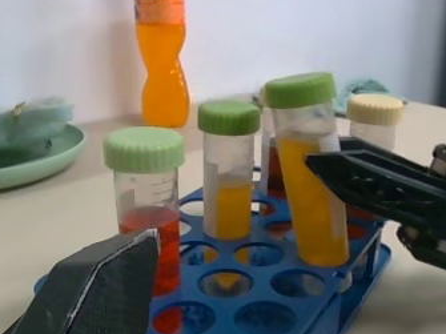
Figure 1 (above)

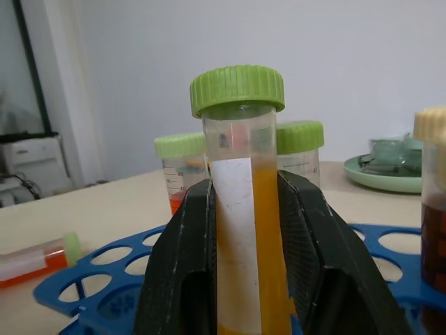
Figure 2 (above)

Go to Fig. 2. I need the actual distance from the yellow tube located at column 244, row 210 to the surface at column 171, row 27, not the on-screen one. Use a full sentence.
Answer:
The Euclidean distance from the yellow tube located at column 244, row 210 to the surface at column 171, row 27 measures 85.0 cm.
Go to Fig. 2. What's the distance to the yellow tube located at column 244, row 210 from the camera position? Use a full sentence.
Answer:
The camera is separated from the yellow tube located at column 244, row 210 by 8.6 cm.
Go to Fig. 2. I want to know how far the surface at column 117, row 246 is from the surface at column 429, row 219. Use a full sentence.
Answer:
Measured in 3D, the distance from the surface at column 117, row 246 to the surface at column 429, row 219 is 18.7 cm.
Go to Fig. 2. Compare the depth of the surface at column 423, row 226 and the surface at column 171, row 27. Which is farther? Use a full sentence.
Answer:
Of the surface at column 423, row 226 and the surface at column 171, row 27, the one sitting further away is the surface at column 171, row 27.
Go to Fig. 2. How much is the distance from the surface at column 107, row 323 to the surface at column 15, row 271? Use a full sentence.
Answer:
A string stretched from the surface at column 107, row 323 to the surface at column 15, row 271 would measure 18.7 cm.
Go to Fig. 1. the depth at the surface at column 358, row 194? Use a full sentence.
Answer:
From the look of it, the surface at column 358, row 194 is 25.3 cm from the camera.
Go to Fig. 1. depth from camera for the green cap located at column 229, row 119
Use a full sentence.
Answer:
Looking through the camera, the green cap located at column 229, row 119 is about 27.5 cm away.
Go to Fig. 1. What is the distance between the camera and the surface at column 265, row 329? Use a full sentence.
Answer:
The range from the camera to the surface at column 265, row 329 is 23.1 cm.
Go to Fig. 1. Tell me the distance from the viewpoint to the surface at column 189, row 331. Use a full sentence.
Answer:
The range from the camera to the surface at column 189, row 331 is 23.3 cm.
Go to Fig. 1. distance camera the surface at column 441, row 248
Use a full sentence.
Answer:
From where the picture was taken, the surface at column 441, row 248 is about 26.7 cm away.
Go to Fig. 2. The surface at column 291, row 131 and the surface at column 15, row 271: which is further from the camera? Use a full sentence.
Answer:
From the camera's viewpoint, the farther of the surface at column 291, row 131 and the surface at column 15, row 271 is the surface at column 15, row 271.
